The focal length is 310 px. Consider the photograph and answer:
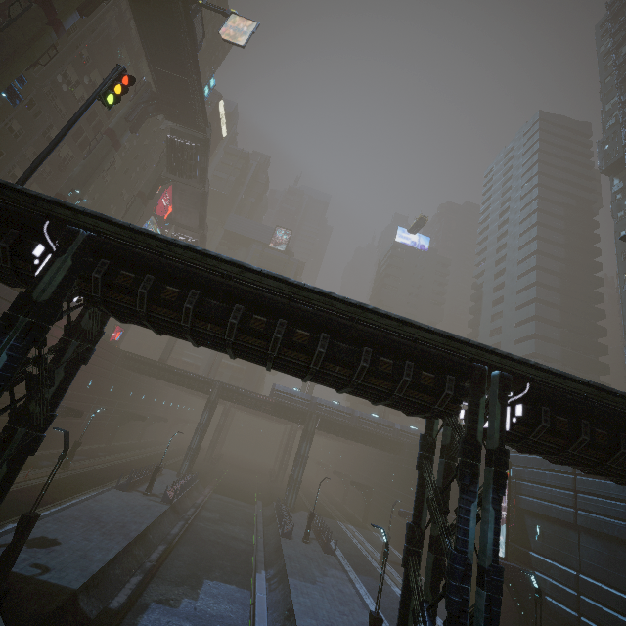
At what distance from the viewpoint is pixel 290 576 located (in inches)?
819

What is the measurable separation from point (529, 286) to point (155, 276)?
57496 millimetres

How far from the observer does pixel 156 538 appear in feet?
72.7

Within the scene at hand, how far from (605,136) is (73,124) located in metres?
60.6

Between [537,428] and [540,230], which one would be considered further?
[540,230]

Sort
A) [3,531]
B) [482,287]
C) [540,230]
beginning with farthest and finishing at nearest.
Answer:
1. [482,287]
2. [540,230]
3. [3,531]

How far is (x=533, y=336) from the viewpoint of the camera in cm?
4691

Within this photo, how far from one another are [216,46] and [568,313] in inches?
3004

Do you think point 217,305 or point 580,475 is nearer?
point 217,305

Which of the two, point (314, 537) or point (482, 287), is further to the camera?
point (482, 287)

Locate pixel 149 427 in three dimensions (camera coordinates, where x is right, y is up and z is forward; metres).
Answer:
(-31.46, -22.07, 60.09)

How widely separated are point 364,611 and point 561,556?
488 inches

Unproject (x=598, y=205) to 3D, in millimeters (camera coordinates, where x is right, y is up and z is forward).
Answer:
(57588, 21633, 63219)

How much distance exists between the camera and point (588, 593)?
55.0 ft

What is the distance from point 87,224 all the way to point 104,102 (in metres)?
10.1

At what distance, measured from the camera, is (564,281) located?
164 feet

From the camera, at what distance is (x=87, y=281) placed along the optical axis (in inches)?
357

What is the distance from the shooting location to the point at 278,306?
30.3ft

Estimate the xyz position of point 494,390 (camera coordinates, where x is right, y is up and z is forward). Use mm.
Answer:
(5906, -2531, 10188)

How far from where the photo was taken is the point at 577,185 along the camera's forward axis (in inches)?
2318

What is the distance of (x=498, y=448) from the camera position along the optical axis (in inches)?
372

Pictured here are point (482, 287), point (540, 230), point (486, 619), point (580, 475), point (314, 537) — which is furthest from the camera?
point (482, 287)

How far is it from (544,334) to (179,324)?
173 ft
